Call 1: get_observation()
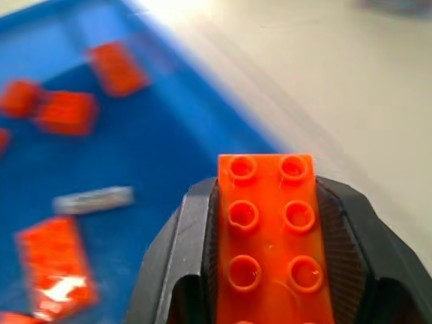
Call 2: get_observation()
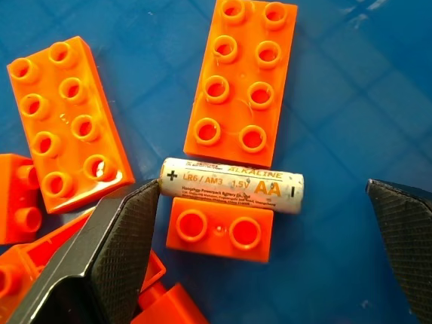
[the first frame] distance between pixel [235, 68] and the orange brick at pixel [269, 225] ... 24.1 cm
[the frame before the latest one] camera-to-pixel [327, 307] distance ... 7.2 cm
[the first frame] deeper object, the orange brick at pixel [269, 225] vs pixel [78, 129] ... pixel [78, 129]
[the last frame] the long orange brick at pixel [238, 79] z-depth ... 10.9 cm
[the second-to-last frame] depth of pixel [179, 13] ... 33.6 cm
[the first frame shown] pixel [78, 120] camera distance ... 24.4 cm
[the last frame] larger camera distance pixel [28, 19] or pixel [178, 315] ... pixel [28, 19]
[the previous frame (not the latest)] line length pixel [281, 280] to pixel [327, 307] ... 1.2 cm
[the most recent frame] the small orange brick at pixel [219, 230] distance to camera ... 9.4 cm
